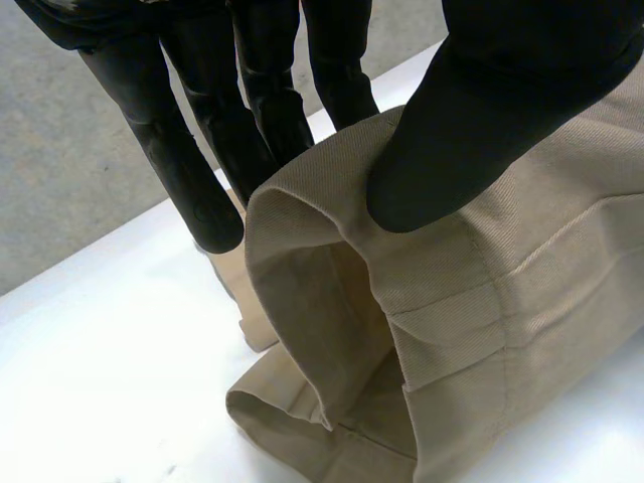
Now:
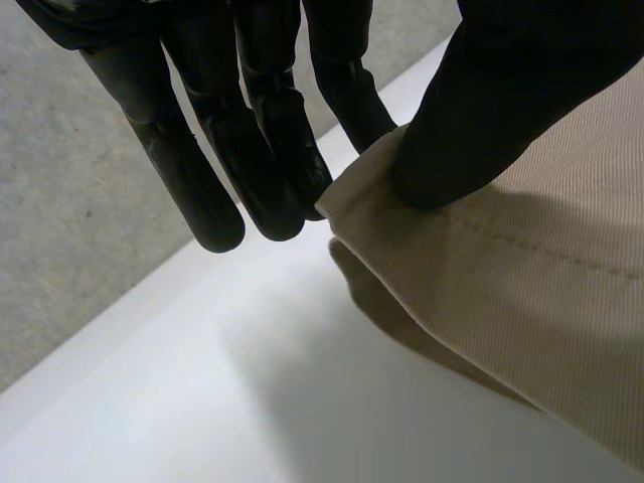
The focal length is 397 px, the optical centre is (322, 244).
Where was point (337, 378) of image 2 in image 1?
[245, 274]
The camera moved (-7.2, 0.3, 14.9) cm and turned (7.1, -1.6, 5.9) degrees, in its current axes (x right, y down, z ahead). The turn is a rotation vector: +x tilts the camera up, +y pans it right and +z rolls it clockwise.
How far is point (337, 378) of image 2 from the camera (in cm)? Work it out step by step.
Same point in image 1: (245, 274)
Lens distortion: small
With the camera's turn undone = (245, 274) rotated by (-7.1, 1.6, -5.9) degrees = (261, 331)
Shift in x = 261 - 337 = -76 px
Pixels from centre = 261 - 322 = -61 px
Depth = (focal length * move right - pixels from centre * move ahead) / shift = (397 * (-7.2) - (-61) * 14.9) / (-76) = (-2858.4 - (-908.9)) / (-76) = -1949.5 / (-76) = 25.7 cm
